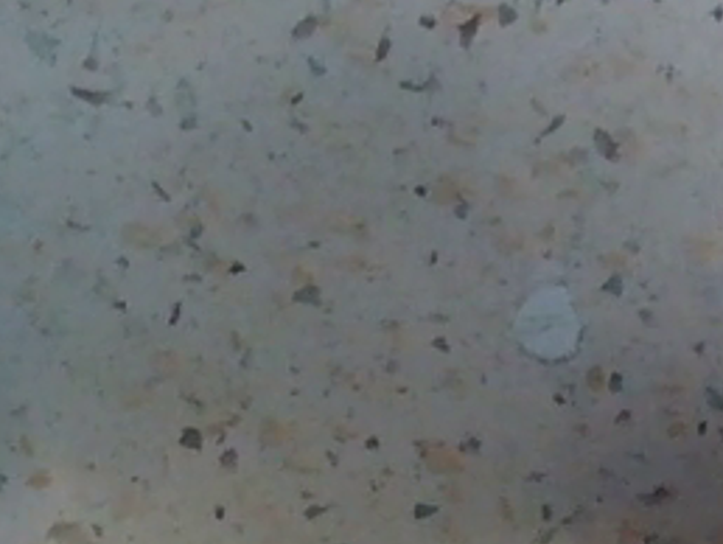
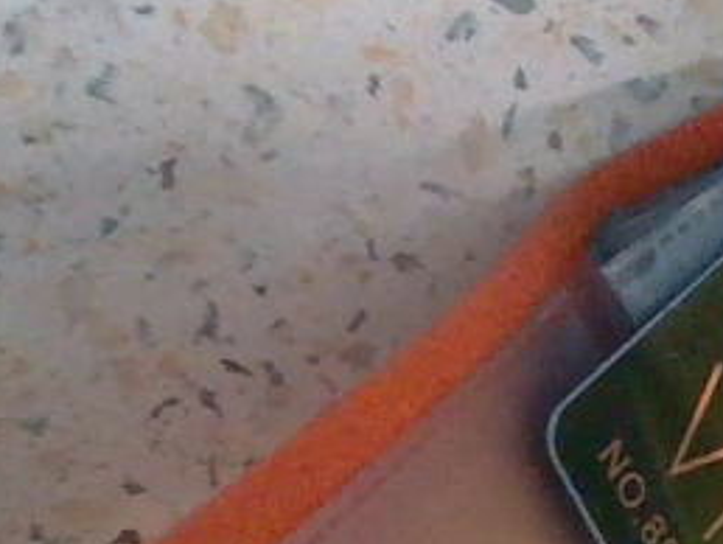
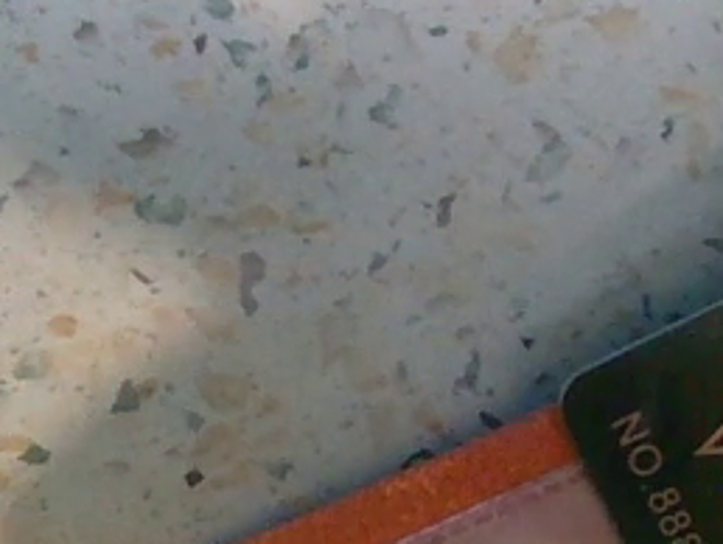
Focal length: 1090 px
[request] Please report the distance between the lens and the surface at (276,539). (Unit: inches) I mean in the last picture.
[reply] 3.6
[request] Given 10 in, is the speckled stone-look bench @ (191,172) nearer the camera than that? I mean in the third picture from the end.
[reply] yes
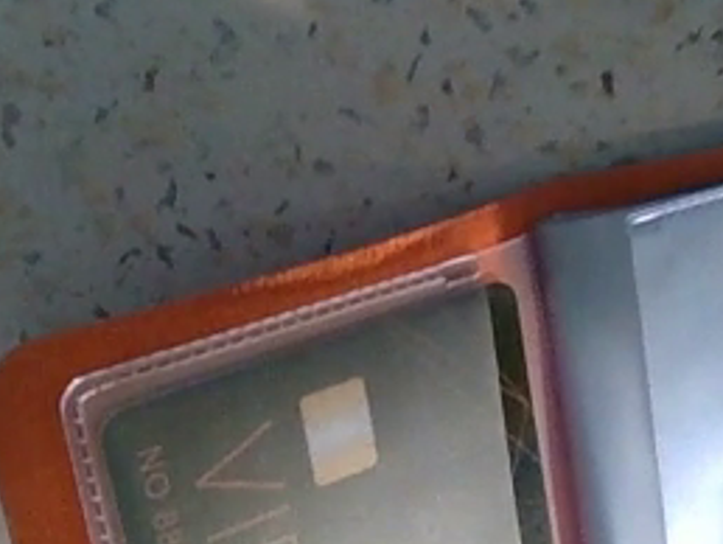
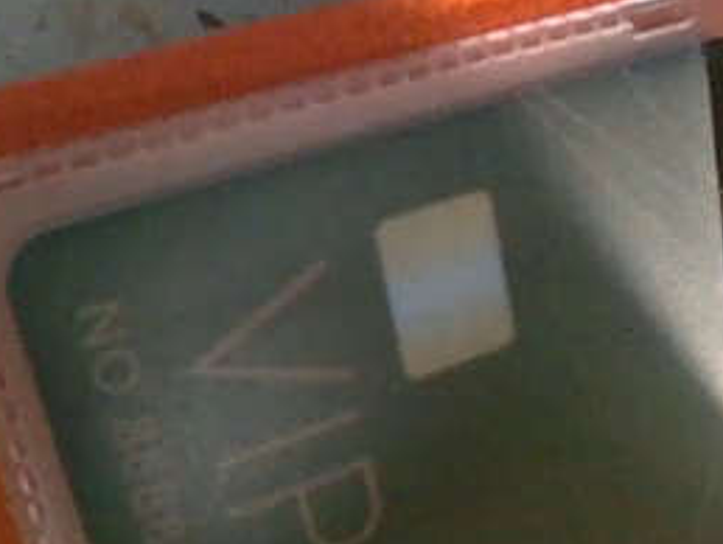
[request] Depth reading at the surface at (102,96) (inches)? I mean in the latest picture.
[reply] 2.5
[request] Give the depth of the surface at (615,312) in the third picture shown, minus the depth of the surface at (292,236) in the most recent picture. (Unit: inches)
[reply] 1.0
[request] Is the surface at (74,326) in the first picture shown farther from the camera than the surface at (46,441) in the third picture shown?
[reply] yes
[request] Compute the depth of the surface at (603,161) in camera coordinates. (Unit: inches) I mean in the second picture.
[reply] 4.3
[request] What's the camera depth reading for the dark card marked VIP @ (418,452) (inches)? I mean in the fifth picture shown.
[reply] 3.0
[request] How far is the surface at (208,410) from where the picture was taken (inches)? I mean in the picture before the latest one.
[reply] 4.8
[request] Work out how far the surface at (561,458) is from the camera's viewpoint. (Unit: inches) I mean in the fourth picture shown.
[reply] 5.7
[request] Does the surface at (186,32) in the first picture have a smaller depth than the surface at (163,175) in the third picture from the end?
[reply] no
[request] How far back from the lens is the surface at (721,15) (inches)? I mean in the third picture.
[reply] 3.7
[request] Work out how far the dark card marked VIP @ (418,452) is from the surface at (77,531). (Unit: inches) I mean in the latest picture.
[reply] 0.9
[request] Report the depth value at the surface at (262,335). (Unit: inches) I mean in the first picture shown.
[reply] 4.6
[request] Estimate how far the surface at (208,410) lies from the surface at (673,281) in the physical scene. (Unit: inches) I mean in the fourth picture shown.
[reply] 2.5
